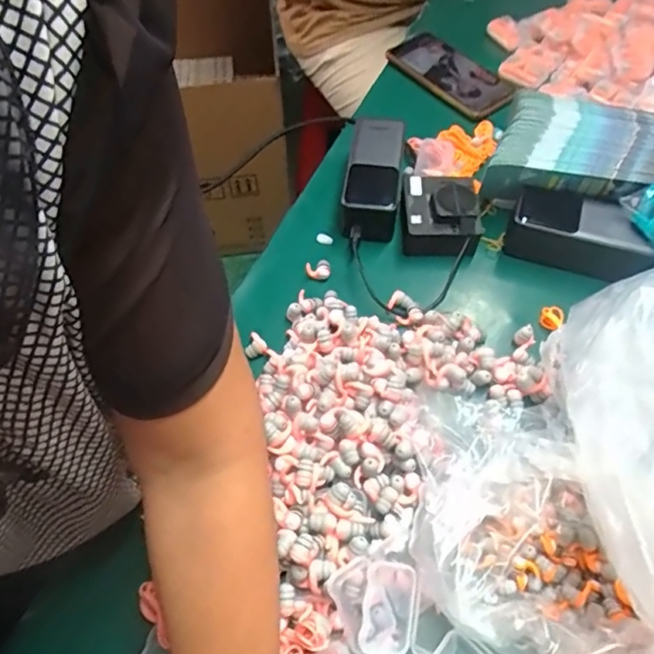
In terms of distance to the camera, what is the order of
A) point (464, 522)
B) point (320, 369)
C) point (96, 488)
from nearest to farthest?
point (96, 488) → point (464, 522) → point (320, 369)

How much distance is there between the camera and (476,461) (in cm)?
37.9

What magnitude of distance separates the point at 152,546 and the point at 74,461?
0.06m

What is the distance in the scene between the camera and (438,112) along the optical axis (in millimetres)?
658

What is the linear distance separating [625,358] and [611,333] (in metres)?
0.02

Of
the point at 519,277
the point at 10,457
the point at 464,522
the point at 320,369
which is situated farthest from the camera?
the point at 519,277

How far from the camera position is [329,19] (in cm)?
102.0

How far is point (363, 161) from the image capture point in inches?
22.05

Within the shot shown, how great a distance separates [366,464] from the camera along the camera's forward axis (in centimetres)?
40.5

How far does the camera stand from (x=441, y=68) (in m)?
0.69

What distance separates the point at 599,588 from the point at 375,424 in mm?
182

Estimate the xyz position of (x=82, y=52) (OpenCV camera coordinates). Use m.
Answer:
(-0.079, -0.088, 0.177)

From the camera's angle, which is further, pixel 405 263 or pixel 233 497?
pixel 405 263

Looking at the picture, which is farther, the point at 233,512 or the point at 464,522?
the point at 464,522

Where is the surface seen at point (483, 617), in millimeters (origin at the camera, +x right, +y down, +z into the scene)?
(100, 186, 353)

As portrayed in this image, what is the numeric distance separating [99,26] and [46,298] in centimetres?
9.7

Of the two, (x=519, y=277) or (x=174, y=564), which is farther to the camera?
(x=519, y=277)

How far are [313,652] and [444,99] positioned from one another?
0.59 metres

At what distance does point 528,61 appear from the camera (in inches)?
26.27

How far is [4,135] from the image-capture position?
0.17 meters

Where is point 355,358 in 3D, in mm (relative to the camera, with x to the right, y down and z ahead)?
(24, 26, 458)

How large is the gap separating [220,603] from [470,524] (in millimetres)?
162

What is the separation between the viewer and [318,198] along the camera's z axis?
0.60m
